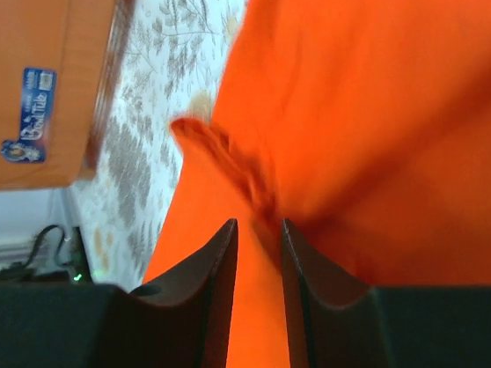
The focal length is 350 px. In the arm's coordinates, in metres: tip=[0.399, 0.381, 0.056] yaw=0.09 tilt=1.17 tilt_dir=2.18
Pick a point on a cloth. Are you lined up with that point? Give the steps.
Cloth: at (377, 118)
Where the gripper would land if it went straight down: (298, 223)
Offset right in the picture ≈ 0.046 m
Offset up in the picture ≈ 0.042 m
Picture right, in the arm's axes = (cos(yaw), sin(yaw)) = (cos(0.09), sin(0.09)) = (0.996, 0.090)
Picture up, in the arm's axes = (-sin(yaw), cos(yaw)) = (-0.090, 0.996)
Move = offset right × picture right + offset up × picture up = 0.046 × (0.996, 0.090) + 0.042 × (-0.090, 0.996) = (0.042, 0.046) m
Target = tip + move = (0.399, 0.381) + (0.042, 0.046) = (0.441, 0.427) m
Length of the move = √(0.042² + 0.046²) = 0.062 m
Lined up (within 0.02 m)? 0.062 ≥ 0.02, so no
